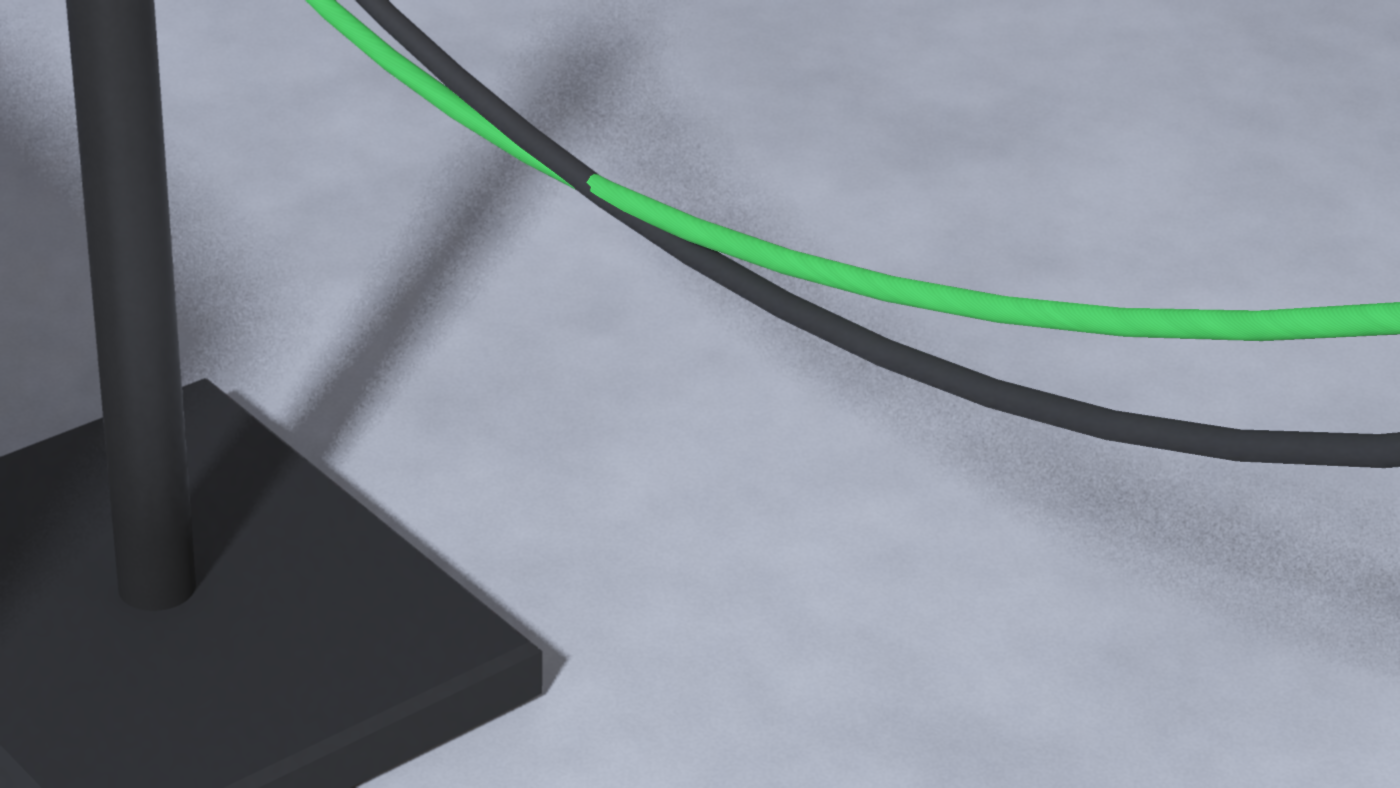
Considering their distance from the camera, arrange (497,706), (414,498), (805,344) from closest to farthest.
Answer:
(497,706) < (414,498) < (805,344)

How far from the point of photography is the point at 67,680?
0.576 metres

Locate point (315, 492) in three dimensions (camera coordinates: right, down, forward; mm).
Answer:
(-83, 21, 631)

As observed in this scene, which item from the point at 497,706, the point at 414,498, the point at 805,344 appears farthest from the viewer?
the point at 805,344

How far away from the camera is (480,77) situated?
826mm

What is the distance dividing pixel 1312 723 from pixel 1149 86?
280mm

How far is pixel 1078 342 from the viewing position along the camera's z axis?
721 millimetres

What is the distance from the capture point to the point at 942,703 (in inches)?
23.77

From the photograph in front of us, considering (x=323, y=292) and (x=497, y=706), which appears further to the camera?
(x=323, y=292)

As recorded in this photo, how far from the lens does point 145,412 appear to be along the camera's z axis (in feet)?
1.865

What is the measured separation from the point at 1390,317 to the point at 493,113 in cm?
16.6

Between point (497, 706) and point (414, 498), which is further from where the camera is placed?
point (414, 498)

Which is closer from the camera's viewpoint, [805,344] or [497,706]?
[497,706]

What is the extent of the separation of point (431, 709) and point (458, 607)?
0.029 metres

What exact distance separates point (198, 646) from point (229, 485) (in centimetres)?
5.5

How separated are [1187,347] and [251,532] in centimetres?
24.1

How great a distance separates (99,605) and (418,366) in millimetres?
129

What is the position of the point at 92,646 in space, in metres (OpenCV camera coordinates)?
(-0.121, 0.050, 0.585)

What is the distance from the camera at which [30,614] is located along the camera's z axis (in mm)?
593

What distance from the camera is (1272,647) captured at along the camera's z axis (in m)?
0.623

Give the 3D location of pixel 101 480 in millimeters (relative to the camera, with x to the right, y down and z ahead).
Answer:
(-129, 19, 632)

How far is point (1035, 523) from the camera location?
25.89 inches

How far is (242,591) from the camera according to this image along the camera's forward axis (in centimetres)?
60.2
